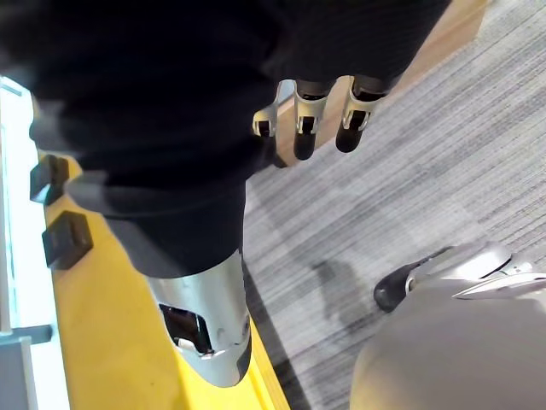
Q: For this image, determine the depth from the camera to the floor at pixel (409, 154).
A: 61 cm
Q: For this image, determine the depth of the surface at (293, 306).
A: 64 cm
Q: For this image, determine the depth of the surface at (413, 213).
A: 58 cm
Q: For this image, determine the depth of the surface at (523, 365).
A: 12 cm
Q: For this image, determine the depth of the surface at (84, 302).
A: 63 cm
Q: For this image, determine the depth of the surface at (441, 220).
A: 55 cm
